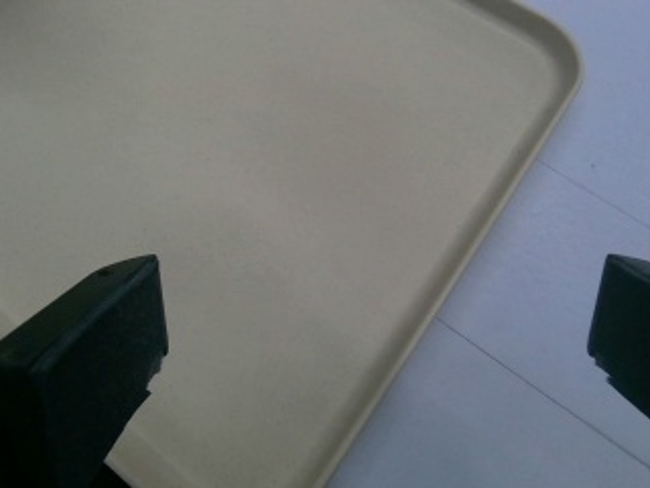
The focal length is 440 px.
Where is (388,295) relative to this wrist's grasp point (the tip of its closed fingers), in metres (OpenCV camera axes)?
(0.014, 0.014, 0.060)

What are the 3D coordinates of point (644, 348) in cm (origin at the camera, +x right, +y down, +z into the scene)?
(5.9, 1.9, 7.9)

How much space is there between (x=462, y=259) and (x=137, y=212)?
13.2 centimetres

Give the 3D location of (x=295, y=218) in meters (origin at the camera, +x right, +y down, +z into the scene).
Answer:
(-0.012, -0.011, 0.183)

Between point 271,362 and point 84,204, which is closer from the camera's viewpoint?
point 271,362

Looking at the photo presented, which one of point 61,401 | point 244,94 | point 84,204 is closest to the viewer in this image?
point 61,401

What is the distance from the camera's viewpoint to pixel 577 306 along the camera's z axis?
0.176 m

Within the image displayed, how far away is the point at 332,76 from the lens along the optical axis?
0.689 ft

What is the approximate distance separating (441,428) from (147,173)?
15.4 centimetres

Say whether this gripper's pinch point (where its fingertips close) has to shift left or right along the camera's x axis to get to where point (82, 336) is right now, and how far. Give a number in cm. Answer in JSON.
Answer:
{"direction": "left", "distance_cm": 4.5}

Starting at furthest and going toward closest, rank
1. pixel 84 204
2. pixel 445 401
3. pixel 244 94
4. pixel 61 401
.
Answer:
pixel 244 94
pixel 84 204
pixel 445 401
pixel 61 401

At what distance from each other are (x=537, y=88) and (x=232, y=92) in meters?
0.147

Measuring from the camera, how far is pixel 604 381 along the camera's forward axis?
0.543 ft

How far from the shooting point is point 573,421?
160 mm

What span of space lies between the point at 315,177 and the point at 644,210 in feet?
0.486

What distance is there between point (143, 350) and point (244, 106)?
146mm

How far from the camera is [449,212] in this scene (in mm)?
187

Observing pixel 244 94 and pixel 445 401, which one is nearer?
pixel 445 401

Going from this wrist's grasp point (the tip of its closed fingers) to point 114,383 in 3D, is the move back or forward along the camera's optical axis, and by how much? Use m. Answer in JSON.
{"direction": "back", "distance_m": 0.040}

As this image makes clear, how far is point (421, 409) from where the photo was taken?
158mm

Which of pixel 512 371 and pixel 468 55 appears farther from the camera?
pixel 468 55

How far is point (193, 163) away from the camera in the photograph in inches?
7.49

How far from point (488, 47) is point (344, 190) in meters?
0.112

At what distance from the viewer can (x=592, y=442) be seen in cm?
15.8

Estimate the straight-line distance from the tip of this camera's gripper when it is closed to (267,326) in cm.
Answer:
6.8

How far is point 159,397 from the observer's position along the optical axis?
15.6 centimetres

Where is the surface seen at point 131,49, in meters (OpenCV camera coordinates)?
(-0.093, -0.093, 0.212)
